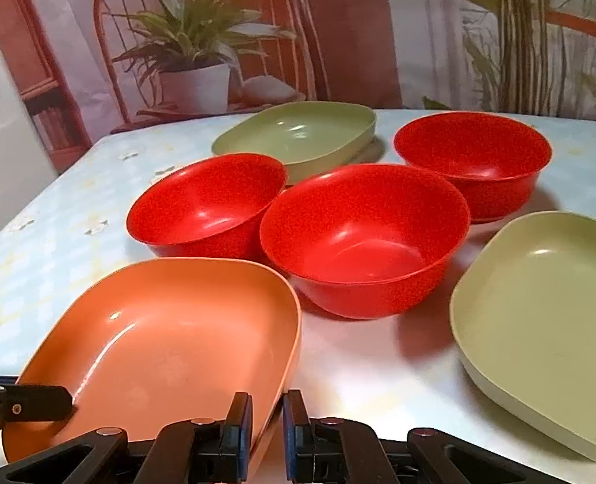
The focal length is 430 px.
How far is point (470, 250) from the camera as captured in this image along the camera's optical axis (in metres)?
0.27

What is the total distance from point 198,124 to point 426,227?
43.4 centimetres

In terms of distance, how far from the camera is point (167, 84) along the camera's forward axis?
2.329ft

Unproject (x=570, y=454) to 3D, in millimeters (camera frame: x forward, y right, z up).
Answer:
(148, 126, -90)

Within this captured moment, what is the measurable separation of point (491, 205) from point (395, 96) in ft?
1.23

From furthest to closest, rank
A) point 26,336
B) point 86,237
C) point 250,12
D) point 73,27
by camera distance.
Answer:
point 73,27, point 250,12, point 86,237, point 26,336

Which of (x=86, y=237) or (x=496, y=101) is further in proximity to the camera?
(x=496, y=101)

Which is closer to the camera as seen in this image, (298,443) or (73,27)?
(298,443)

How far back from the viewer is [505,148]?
316 mm

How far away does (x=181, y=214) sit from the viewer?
1.115 feet

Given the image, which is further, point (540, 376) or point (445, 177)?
point (445, 177)

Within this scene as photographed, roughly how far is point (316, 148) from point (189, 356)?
28.2 centimetres

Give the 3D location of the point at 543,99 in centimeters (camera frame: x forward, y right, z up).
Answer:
(49.5, 33.3, 20.3)

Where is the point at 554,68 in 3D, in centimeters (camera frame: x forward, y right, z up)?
(46.0, 33.5, 23.7)

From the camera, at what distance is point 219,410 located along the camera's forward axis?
16.9 centimetres

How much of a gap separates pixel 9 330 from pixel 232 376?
247 mm

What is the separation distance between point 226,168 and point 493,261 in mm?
214

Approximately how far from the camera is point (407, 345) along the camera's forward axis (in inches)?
8.64

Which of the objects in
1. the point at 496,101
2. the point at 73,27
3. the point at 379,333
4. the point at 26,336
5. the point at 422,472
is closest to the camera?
the point at 422,472

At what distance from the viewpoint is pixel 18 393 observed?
151 millimetres

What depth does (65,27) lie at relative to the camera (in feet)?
2.26

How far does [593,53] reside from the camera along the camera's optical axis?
418 millimetres

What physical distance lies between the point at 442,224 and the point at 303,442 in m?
0.18
